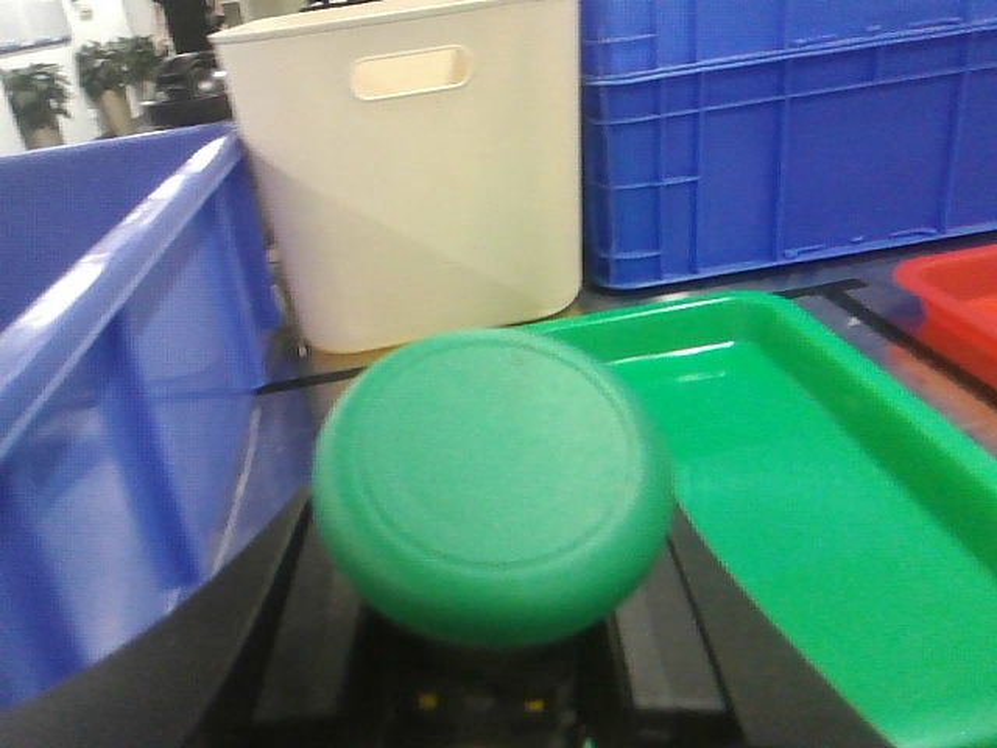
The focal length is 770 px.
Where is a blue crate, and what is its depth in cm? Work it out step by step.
Pixel: (821, 155)
Endpoints: (779, 59), (805, 259)
Size in the image = sqrt((805 - 779)^2 + (259 - 59)^2) = 202 px
Actual size ≈ 15.6 cm
Depth = focal length * actual size / size in the image = 770 * 15.6 / 202 = 59.5 cm
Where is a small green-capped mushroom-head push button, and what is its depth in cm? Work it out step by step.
Pixel: (493, 476)
Endpoints: (315, 503), (669, 474)
Size in the image = sqrt((669 - 315)^2 + (503 - 474)^2) = 355 px
Actual size ≈ 3.6 cm
Depth = focal length * actual size / size in the image = 770 * 3.6 / 355 = 7.8 cm
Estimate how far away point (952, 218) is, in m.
0.616
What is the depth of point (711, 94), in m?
0.552
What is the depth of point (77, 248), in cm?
58.4
